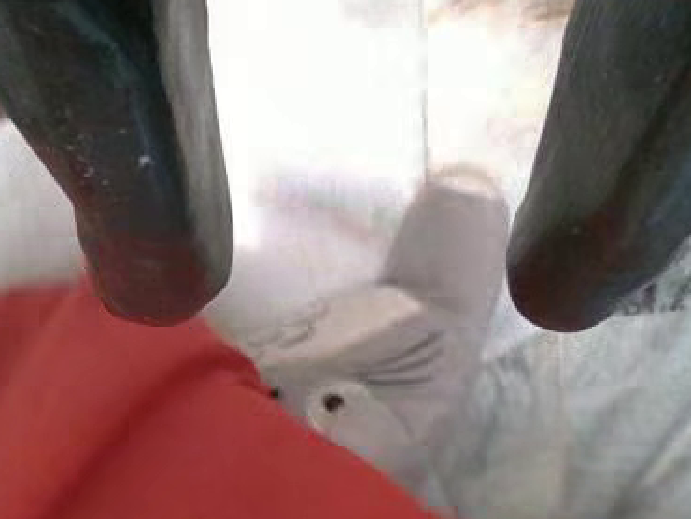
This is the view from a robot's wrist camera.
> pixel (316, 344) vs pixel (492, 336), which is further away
Seen from the camera, of pixel (316, 344) and pixel (492, 336) the further one is pixel (492, 336).
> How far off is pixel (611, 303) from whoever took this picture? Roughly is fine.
The depth of pixel (611, 303) is 94 mm.
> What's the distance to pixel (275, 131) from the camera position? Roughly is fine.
Relative to the camera, pixel (275, 131) sits at a depth of 672 mm.
